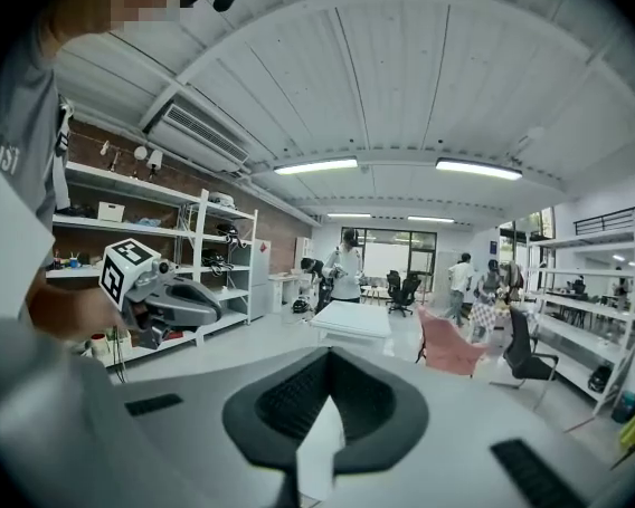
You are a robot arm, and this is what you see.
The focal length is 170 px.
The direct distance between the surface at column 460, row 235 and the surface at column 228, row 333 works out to 5.69 meters.
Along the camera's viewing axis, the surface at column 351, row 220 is 4.71 meters out.
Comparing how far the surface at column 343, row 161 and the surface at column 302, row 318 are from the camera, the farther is the surface at column 302, row 318.
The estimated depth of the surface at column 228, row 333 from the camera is 2.12 meters.
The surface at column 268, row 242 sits 2.93 meters from the camera.
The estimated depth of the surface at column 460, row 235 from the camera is 3.72 meters.
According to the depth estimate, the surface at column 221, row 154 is 1.86 meters from the camera.
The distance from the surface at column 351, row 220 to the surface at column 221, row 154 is 3.62 meters.
